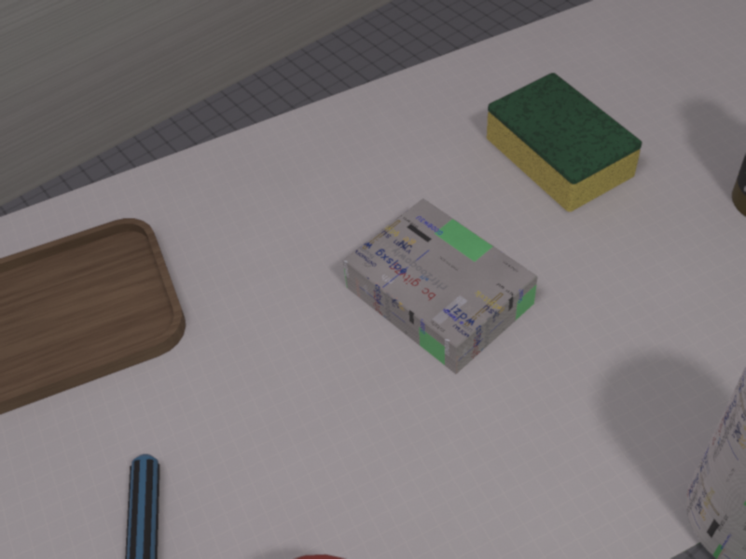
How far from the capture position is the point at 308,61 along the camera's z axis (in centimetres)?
69.6

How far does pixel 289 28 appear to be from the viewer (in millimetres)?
943

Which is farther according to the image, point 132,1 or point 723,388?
point 132,1

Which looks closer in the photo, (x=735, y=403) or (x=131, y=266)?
(x=735, y=403)

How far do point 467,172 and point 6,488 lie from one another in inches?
13.52

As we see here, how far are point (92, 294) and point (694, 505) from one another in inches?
14.39

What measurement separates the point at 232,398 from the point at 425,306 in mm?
121

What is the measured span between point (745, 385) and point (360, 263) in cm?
23.6

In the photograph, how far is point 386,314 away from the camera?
0.531 meters

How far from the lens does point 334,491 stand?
0.469 meters

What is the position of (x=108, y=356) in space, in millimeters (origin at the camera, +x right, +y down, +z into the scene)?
(-153, 44, 519)

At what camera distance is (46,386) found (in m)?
0.509

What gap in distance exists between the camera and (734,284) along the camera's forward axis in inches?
21.10

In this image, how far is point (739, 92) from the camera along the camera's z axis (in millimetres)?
641

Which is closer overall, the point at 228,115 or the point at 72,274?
the point at 72,274

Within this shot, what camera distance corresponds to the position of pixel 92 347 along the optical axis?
1.750 feet

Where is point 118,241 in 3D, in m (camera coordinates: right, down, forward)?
(-0.165, -0.025, 0.585)
